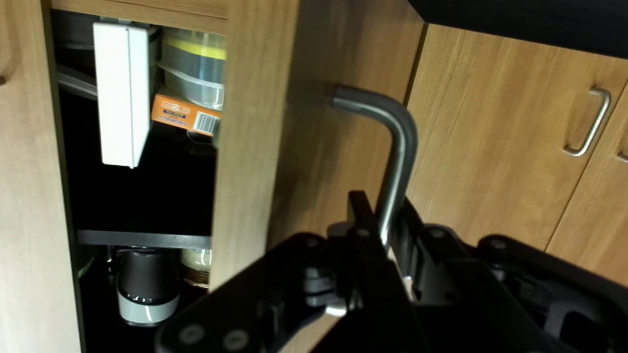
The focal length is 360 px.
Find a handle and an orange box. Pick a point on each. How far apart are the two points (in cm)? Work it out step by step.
Handle: pixel (596, 91), depth ~ 55.2 cm
Orange box: pixel (177, 113), depth ~ 53.0 cm
Offset across the image ~ 63.4 cm
Depth offset = 55.2 - 53.0 = 2.2 cm
Distance = sqrt(offset across the image**2 + depth offset**2) = sqrt(63.4**2 + 2.2**2) = 63.4 cm
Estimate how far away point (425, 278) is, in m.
0.12
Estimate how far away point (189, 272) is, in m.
0.67
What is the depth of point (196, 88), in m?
0.52
